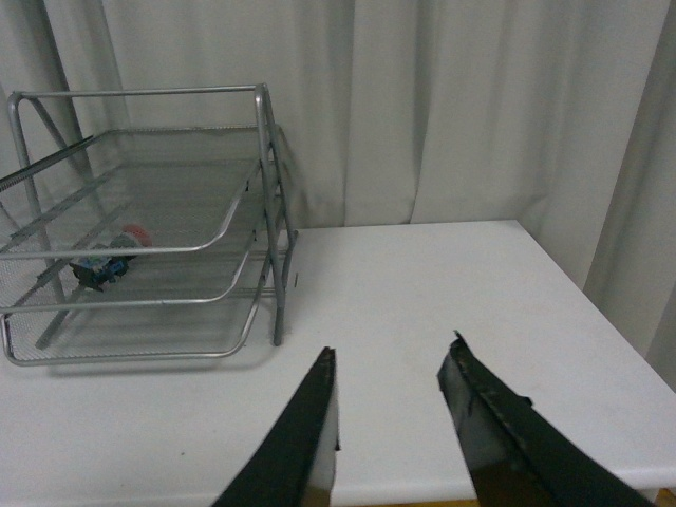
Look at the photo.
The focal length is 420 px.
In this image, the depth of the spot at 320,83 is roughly 0.62 meters.
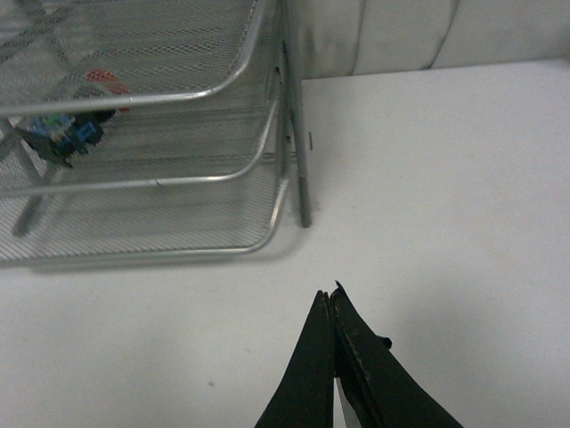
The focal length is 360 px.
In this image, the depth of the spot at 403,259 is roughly 0.32 meters.
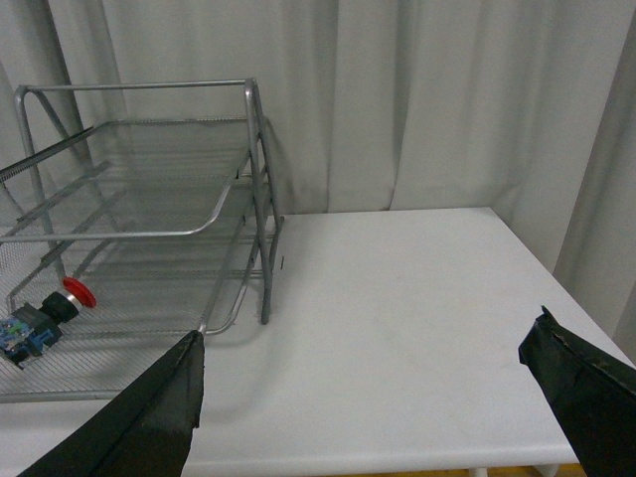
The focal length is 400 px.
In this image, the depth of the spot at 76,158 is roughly 0.58 meters.
